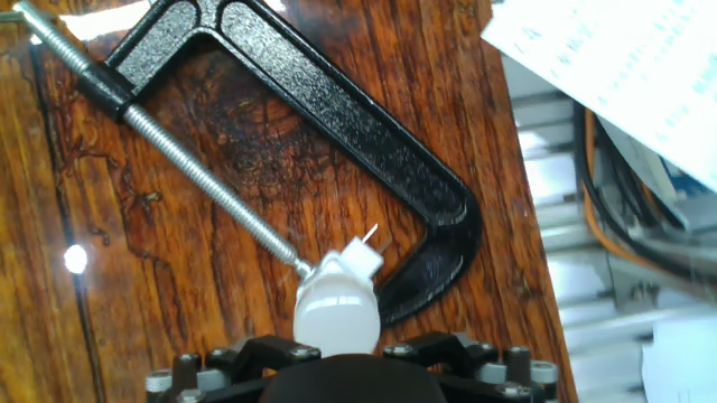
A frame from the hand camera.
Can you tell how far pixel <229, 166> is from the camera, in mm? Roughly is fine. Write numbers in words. three hundred eighty-one millimetres
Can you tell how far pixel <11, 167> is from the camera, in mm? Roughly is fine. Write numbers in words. three hundred seventy-eight millimetres
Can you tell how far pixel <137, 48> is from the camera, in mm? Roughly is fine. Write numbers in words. three hundred sixty millimetres
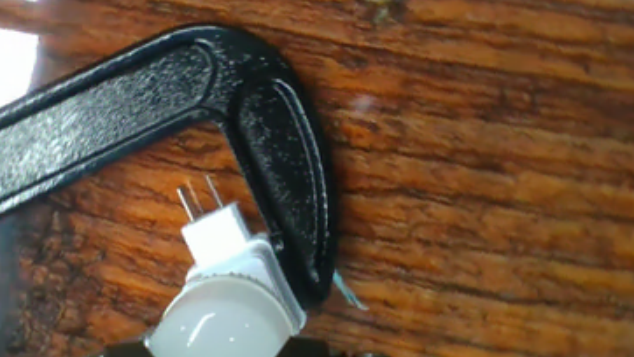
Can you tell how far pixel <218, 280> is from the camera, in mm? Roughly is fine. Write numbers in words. two hundred seventy-nine millimetres
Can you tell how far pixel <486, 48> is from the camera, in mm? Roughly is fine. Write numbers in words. three hundred fifty-eight millimetres
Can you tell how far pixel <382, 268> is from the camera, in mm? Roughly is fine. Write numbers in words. three hundred seventy-one millimetres
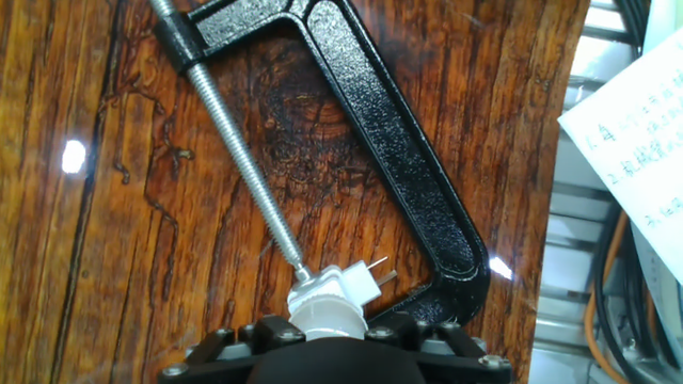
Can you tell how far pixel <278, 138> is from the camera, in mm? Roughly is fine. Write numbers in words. three hundred sixty-three millimetres
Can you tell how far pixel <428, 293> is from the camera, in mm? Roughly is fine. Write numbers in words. three hundred fifty-three millimetres
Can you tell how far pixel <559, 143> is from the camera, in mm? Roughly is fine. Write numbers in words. three hundred sixty-six millimetres
